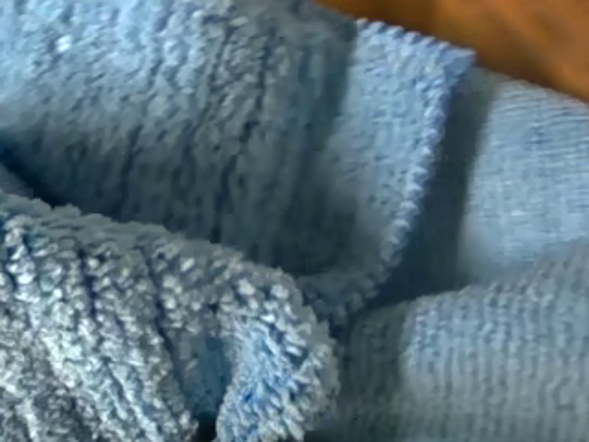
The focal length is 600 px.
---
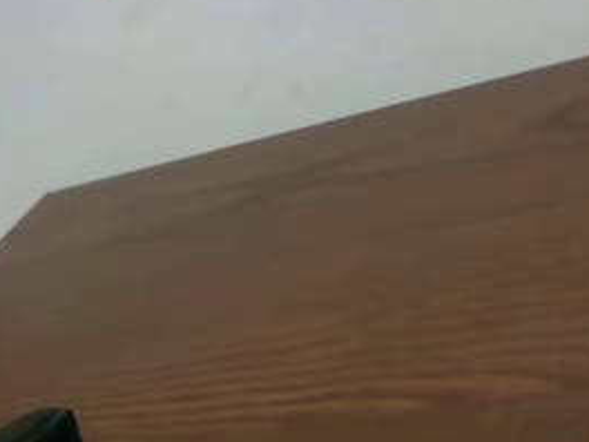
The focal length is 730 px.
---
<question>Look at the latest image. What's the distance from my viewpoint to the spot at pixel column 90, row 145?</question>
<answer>29.6 inches</answer>
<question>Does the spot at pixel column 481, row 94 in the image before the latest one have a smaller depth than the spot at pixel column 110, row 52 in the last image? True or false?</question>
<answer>true</answer>
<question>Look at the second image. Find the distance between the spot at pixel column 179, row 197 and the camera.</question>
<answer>25.1 inches</answer>
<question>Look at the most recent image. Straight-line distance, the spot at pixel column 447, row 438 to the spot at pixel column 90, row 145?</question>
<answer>21.4 inches</answer>
